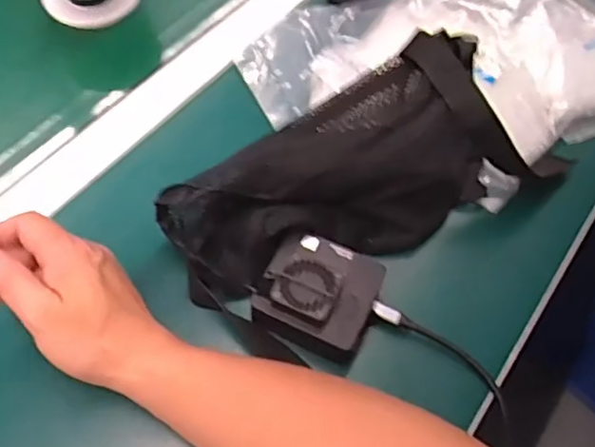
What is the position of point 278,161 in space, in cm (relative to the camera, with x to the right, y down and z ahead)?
(-1.3, -4.4, 41.9)

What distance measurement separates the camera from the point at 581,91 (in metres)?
0.517

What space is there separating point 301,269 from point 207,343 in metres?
0.092

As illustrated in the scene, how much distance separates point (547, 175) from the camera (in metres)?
0.475

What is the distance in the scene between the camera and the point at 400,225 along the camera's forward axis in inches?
17.67

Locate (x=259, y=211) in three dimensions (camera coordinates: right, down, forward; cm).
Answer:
(-2.7, -0.8, 42.0)

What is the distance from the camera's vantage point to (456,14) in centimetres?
53.6

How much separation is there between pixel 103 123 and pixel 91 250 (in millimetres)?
184

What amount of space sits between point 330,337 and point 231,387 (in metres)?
0.083

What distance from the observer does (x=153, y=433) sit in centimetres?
38.6

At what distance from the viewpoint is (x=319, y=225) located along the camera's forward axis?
427mm

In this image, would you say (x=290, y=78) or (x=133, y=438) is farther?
(x=290, y=78)

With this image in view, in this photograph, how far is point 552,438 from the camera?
1.302 metres

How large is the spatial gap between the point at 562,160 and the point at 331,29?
0.820ft

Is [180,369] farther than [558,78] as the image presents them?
No

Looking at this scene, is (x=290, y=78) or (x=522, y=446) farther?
(x=522, y=446)

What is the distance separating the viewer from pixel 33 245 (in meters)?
0.366

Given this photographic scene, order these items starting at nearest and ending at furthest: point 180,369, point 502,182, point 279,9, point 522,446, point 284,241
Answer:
1. point 180,369
2. point 284,241
3. point 502,182
4. point 279,9
5. point 522,446

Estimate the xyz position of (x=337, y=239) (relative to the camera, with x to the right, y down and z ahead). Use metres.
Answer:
(0.030, 0.012, 0.438)

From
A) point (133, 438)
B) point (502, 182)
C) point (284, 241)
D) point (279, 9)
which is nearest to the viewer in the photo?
point (133, 438)

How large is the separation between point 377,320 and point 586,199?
0.203 metres

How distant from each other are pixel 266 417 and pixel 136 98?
0.318 metres

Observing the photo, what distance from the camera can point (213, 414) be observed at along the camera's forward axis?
336 millimetres
